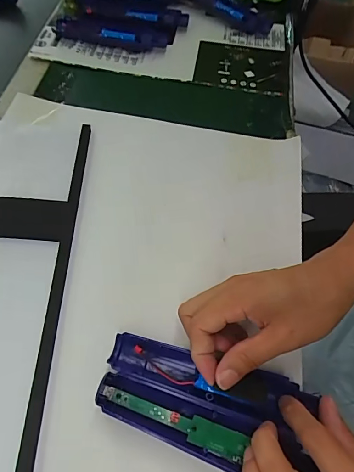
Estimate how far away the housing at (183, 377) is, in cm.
29.4
